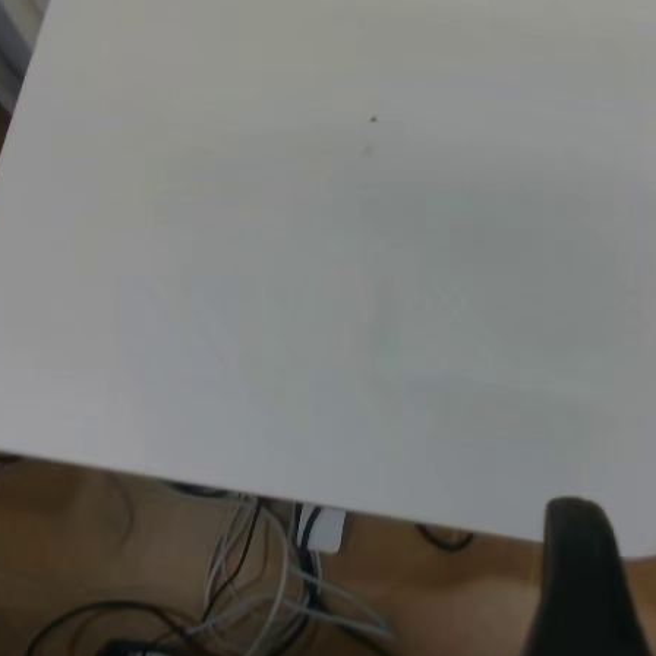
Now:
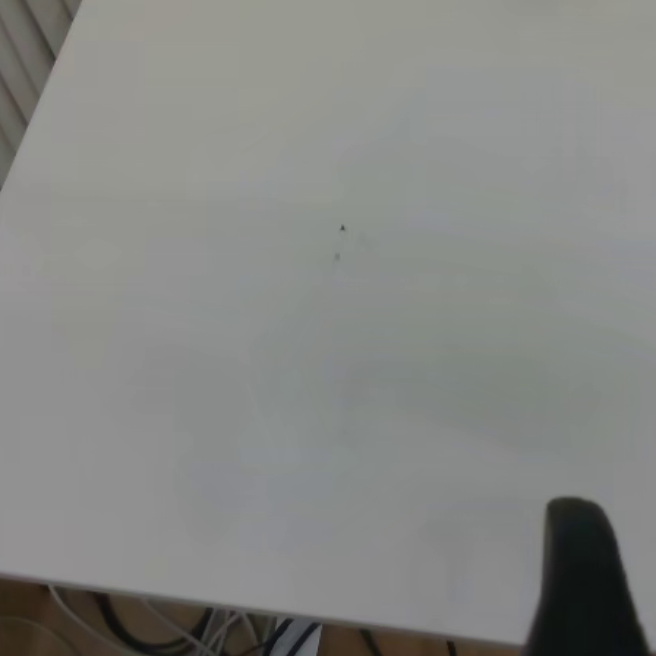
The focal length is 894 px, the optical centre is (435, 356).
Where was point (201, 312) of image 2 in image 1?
[230, 209]
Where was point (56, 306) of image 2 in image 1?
[86, 200]
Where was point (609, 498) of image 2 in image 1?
[630, 407]
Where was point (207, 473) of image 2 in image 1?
[240, 373]
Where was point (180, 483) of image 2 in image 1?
[215, 383]
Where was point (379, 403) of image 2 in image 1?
[407, 307]
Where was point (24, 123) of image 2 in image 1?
out of view
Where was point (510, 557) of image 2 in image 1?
[530, 462]
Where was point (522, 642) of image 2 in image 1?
[538, 541]
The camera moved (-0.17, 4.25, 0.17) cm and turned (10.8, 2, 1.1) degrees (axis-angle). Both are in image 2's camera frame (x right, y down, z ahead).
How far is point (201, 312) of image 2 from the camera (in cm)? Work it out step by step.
Same point in image 1: (230, 209)
Lens distortion: small
With the camera's turn undone = (230, 209) rotated by (-10.8, -2, -1.1) degrees = (198, 383)
Disparity in y = 383 - 312 = 71 px
Pixels from centre = 383 - 356 = 27 px
Depth = (focal length * move down - pixels from centre * move ahead) / disparity = (894 * 4.25 - 27 * 0.17) / 71 = (3799.5 - 4.59) / 71 = 3794.91 / 71 = 53.4 cm
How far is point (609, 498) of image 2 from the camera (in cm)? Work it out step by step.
Same point in image 1: (630, 407)
Lens distortion: small
With the camera's turn undone = (630, 407) rotated by (-10.8, -2, -1.1) degrees = (605, 575)
Disparity in y = 575 - 498 = 77 px
Pixels from centre = 575 - 356 = 219 px
Depth = (focal length * move down - pixels from centre * move ahead) / disparity = (894 * 4.25 - 219 * 0.17) / 77 = (3799.5 - 37.23) / 77 = 3762.27 / 77 = 48.9 cm
